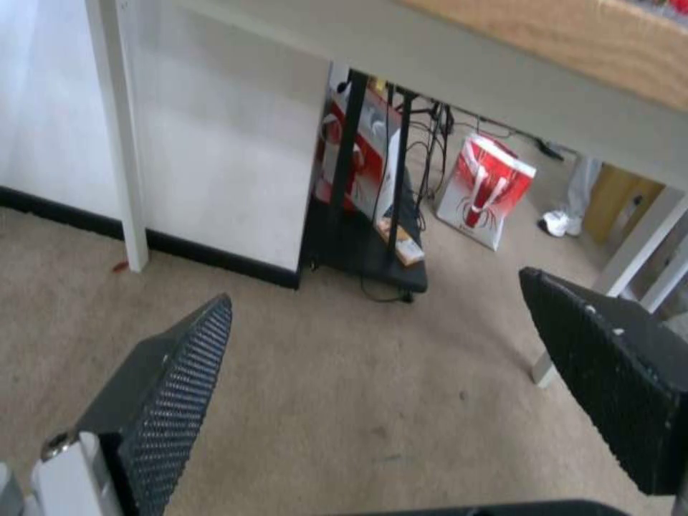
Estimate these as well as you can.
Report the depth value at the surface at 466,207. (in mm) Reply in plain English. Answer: The camera depth at the surface at 466,207 is 1464 mm.
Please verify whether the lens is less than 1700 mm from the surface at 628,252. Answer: Yep.
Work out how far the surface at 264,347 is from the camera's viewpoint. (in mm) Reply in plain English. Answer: From the lens, the surface at 264,347 is about 884 mm away.
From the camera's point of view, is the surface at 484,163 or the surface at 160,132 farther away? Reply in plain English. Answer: Of the pair the surface at 160,132 and the surface at 484,163, the one farther out is the surface at 484,163.
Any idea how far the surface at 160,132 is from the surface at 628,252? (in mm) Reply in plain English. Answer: The Euclidean distance from the surface at 160,132 to the surface at 628,252 measures 1150 mm.
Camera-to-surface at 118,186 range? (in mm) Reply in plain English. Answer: The distance from the camera to the surface at 118,186 comes out to 798 mm.
